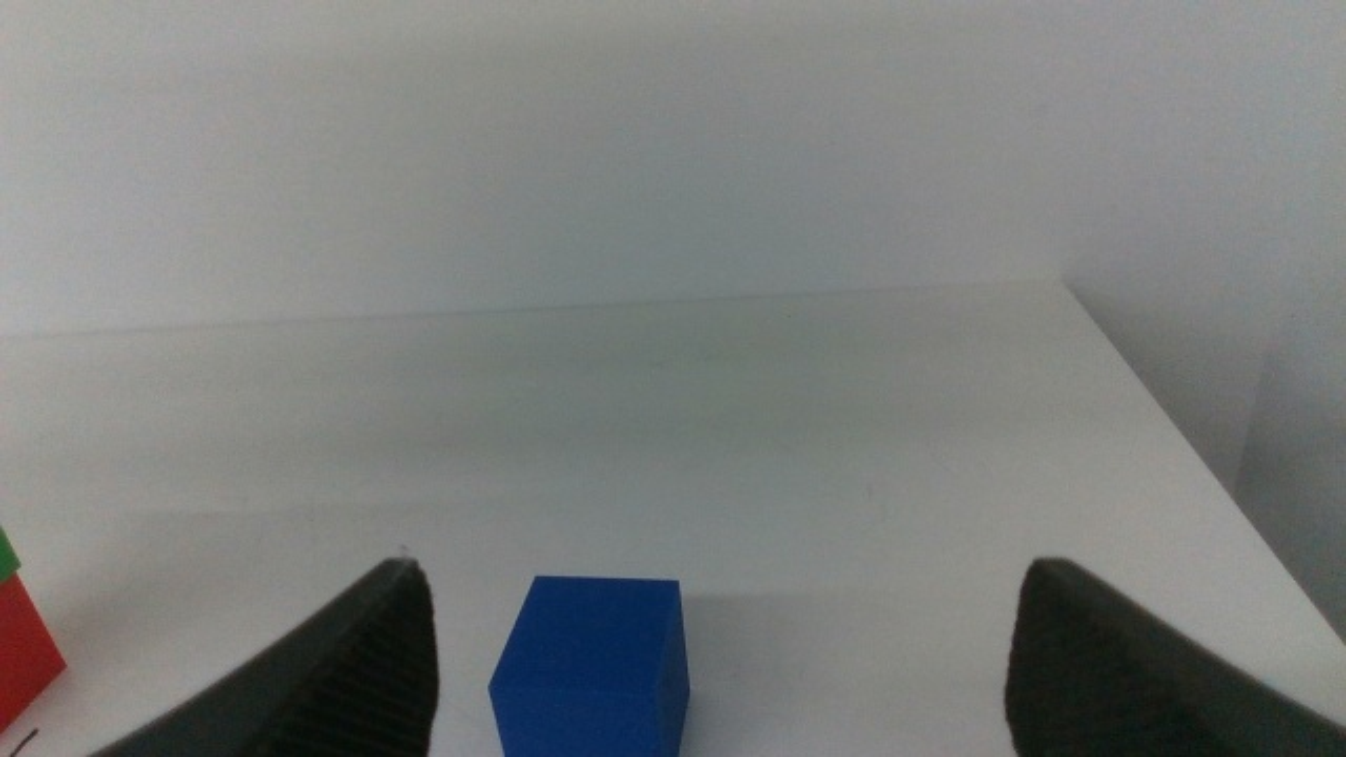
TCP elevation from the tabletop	16.9 cm.
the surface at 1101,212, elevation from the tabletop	4.4 cm.
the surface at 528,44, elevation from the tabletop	17.0 cm.
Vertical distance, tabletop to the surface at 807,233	4.2 cm.
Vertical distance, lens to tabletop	25.4 cm.
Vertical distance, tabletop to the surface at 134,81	16.6 cm.
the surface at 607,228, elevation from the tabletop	5.4 cm.
